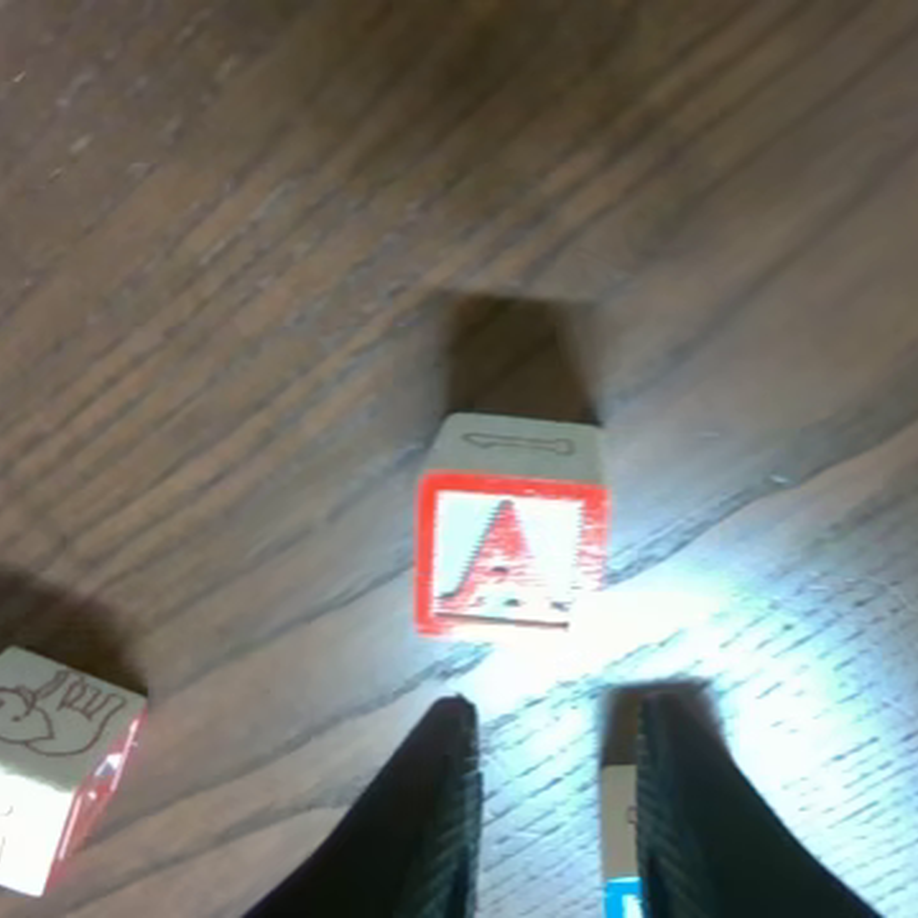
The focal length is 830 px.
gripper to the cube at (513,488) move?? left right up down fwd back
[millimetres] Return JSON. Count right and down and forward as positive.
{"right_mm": -5, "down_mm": -14, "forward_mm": 42}
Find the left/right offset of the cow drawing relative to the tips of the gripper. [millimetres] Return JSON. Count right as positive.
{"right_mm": -99}
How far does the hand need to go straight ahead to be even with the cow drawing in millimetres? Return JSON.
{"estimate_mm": 53}
